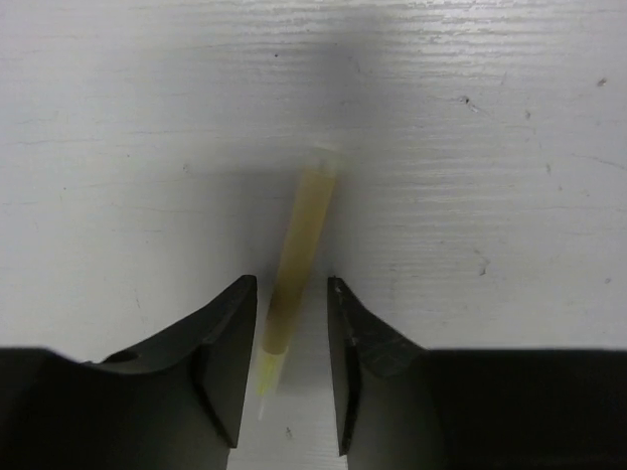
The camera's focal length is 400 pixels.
Of the surface at (187, 262) and the surface at (143, 40), the more remote from the camera is the surface at (187, 262).
The camera sees the surface at (127, 239) at a depth of 148 mm.
Measured from the camera, the surface at (438, 284) is 144 mm away.
The estimated depth of the surface at (580, 248) from the camera is 133 mm.
The range from the camera to the surface at (332, 439) is 184 mm.
